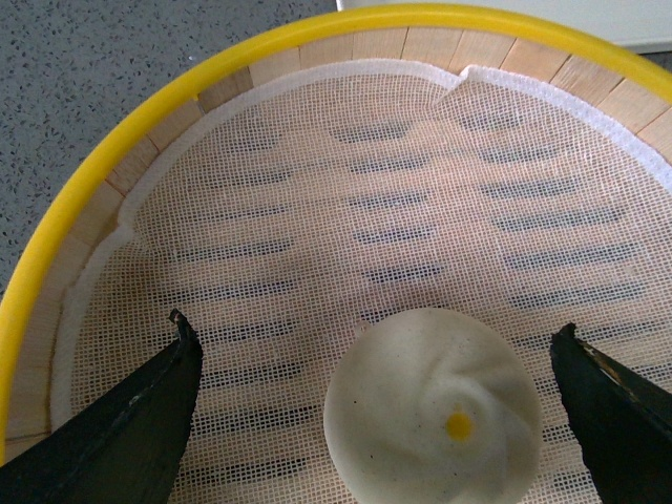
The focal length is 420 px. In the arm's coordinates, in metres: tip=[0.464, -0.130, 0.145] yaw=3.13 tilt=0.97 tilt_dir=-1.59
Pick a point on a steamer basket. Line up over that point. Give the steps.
Steamer basket: pixel (448, 37)
Going straight down, the gripper lands at: (372, 347)
Offset right in the image ≈ 0.026 m
Offset up in the image ≈ 0.097 m
Image right, in the arm's axes = (cos(yaw), sin(yaw)) = (cos(3.13), sin(3.13)) = (-1.000, 0.012)
Image up, in the arm's axes = (-sin(yaw), cos(yaw)) = (-0.012, -1.000)
Move = offset right · image right + offset up · image up = 0.026 · (-1.000, 0.012) + 0.097 · (-0.012, -1.000) = (-0.027, -0.097) m
Target = tip + move = (0.464, -0.130) + (-0.027, -0.097) = (0.437, -0.227) m
Length of the move = √((-0.027)² + (-0.097)²) = 0.101 m
Lined up before moving (within 0.02 m)? 0.101 ≥ 0.02, so no
